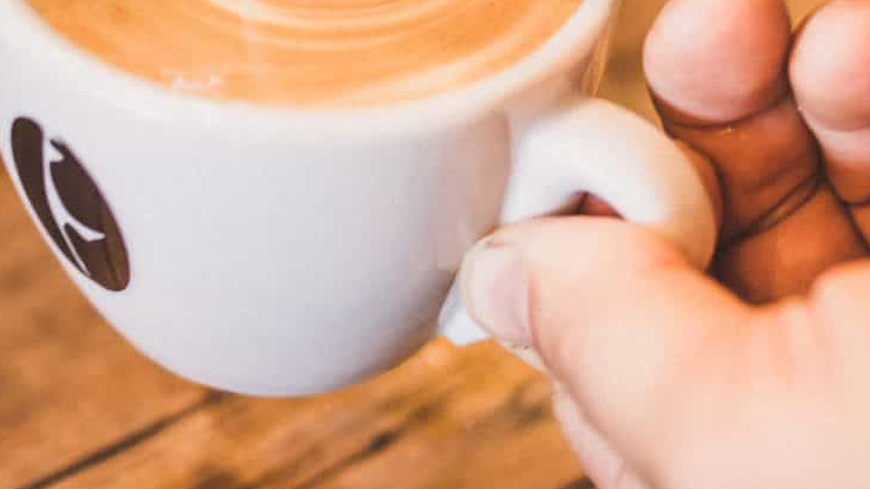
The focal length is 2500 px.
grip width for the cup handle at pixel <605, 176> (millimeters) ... 30
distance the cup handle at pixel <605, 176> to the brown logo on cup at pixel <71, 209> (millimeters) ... 82
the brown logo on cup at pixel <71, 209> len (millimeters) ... 30
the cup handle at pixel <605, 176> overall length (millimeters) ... 42
